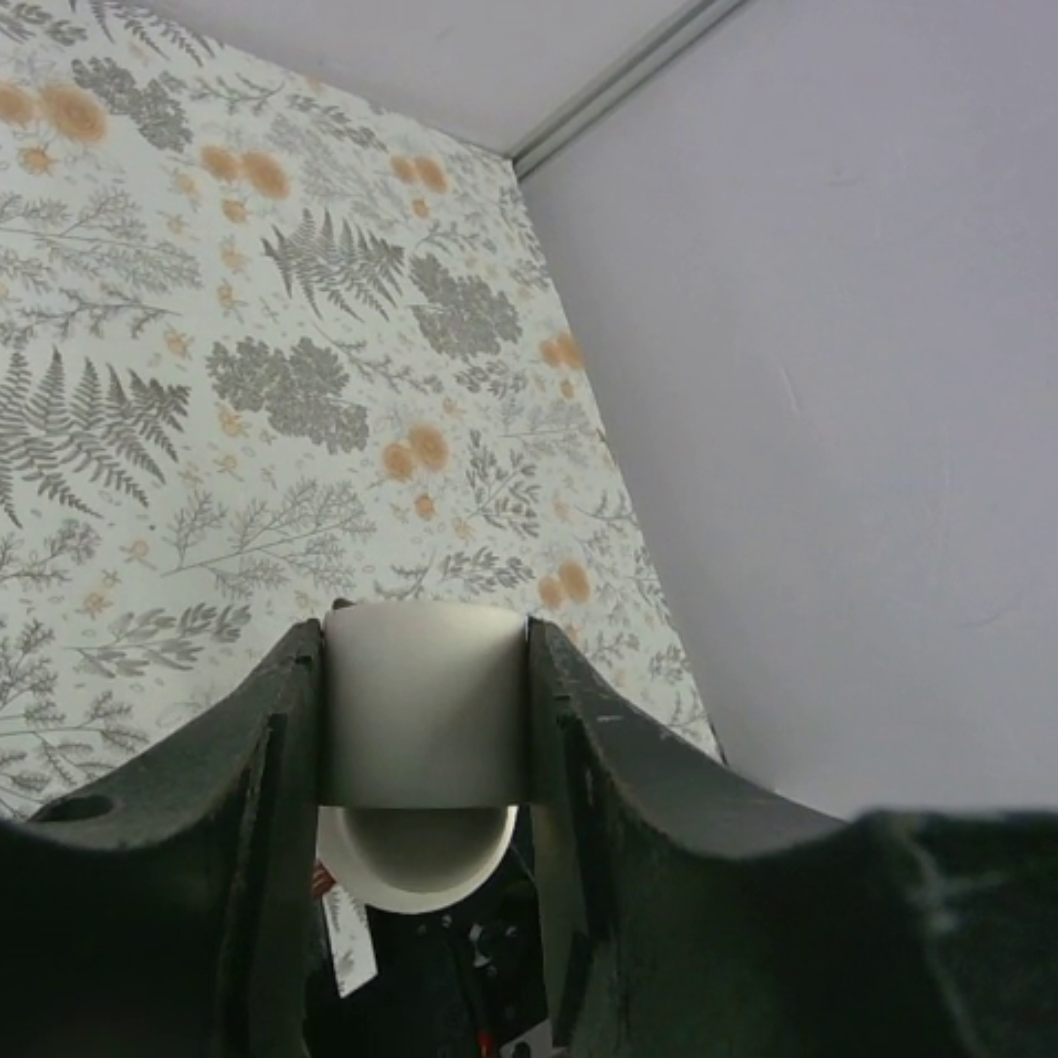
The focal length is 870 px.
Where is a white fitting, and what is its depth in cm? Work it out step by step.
Position in the image: (425, 679)
Edges: (422, 604), (422, 911)
Apparent size = 911 - 604 = 307 px
Physical size ≈ 4.8 cm
Depth = focal length · physical size / apparent size = 870 · 4.8 / 307 = 13.6 cm
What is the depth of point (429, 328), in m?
0.730
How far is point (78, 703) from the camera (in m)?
0.423
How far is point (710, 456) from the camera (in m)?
0.869
